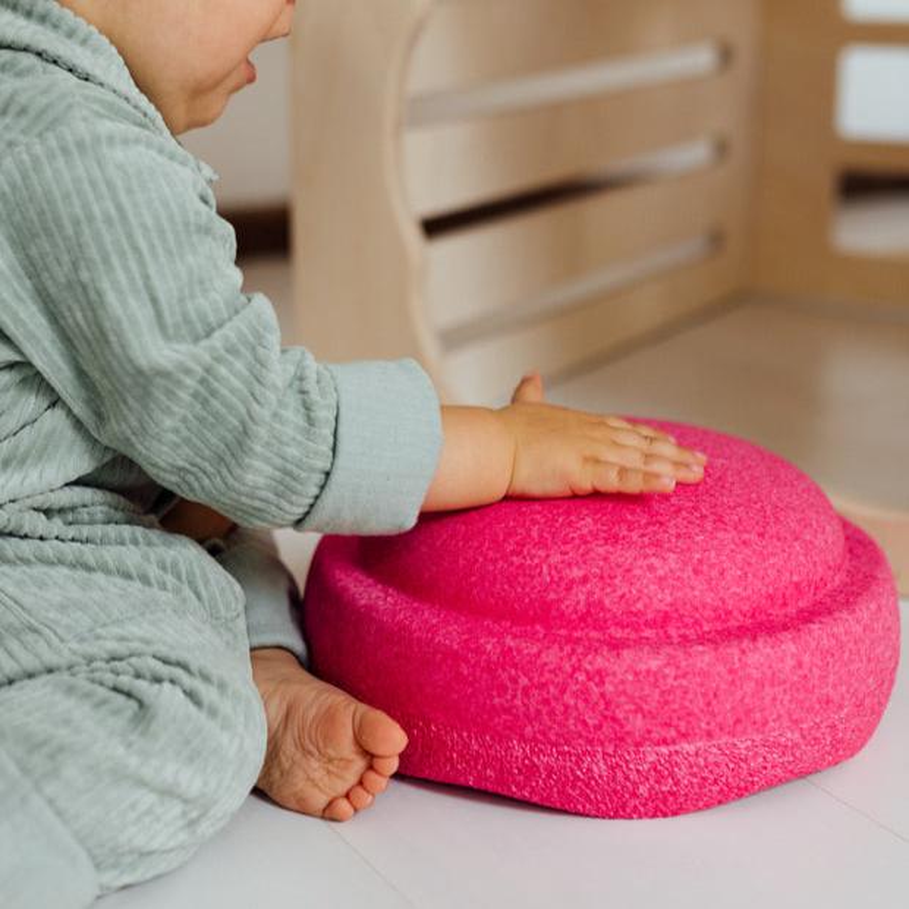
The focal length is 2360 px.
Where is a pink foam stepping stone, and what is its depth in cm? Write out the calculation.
Position in the image: (620, 637)
Endpoints: (313, 650), (898, 628)
Apparent size = √((898 - 313)² + (650 - 628)²) = 585 px
True size ≈ 27.0 cm
Distance = focal length × true size / apparent size = 2360 × 27.0 / 585 = 108.9 cm
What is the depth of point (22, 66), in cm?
103.0
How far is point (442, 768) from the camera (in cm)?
110.6
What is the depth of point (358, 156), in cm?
154.4
